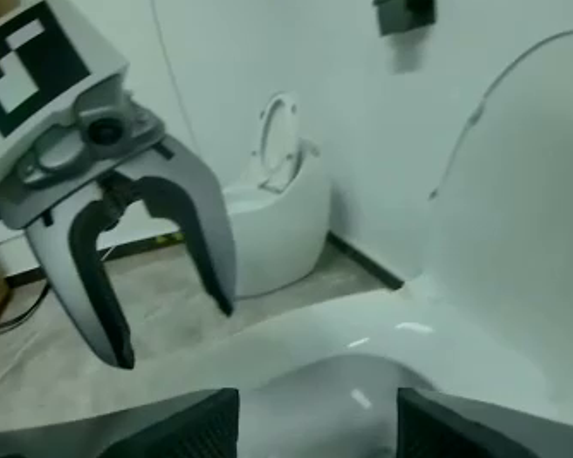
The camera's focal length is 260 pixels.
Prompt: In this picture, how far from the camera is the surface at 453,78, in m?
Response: The camera is 0.622 meters from the surface at 453,78.

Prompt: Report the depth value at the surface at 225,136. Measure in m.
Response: Looks like 1.644 meters.

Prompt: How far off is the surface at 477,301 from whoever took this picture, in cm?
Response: Depth: 29.9 centimeters.

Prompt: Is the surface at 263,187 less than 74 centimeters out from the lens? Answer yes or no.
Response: No

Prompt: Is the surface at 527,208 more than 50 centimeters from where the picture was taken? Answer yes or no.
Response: No

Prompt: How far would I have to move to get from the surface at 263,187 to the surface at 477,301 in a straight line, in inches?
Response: roughly 40.8 inches

